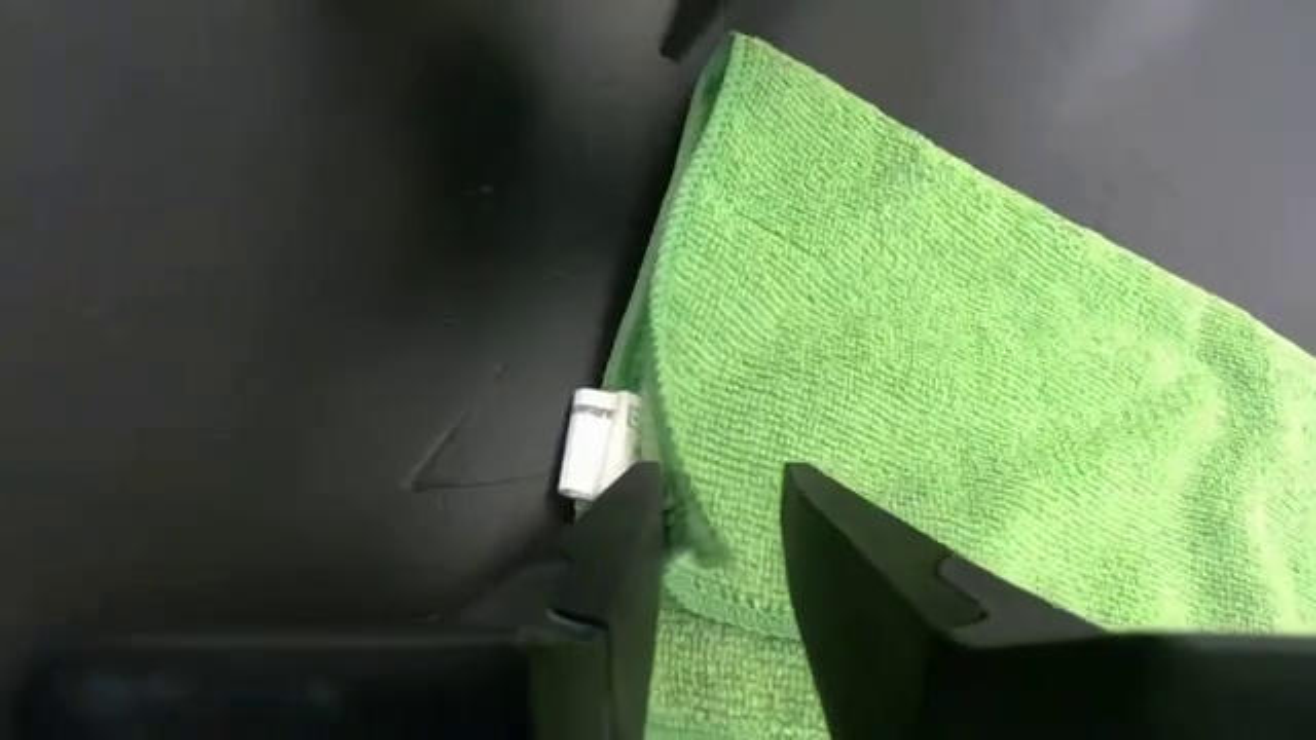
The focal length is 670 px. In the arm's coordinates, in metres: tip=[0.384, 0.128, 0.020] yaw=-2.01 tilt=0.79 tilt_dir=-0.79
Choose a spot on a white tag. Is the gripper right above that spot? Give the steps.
White tag: at (593, 447)
Spot straight below the gripper: (679, 507)
Error right in the image ≈ -0.017 m
Error up in the image ≈ 0.010 m
Image right, in the arm's axes = (cos(yaw), sin(yaw)) = (cos(-2.01), sin(-2.01)) = (-0.425, -0.905)
Image up, in the arm's axes = (-sin(yaw), cos(yaw)) = (0.905, -0.425)
Move = error right · image right + error up · image up = -0.017 · (-0.425, -0.905) + 0.010 · (0.905, -0.425) = (0.016, 0.011) m
Goal = tip + move = (0.384, 0.128) + (0.016, 0.011) = (0.400, 0.139) m
Length of the move = √(0.016² + 0.011²) = 0.019 m
Lined up (within 0.02 m)? 0.019 < 0.02, so yes
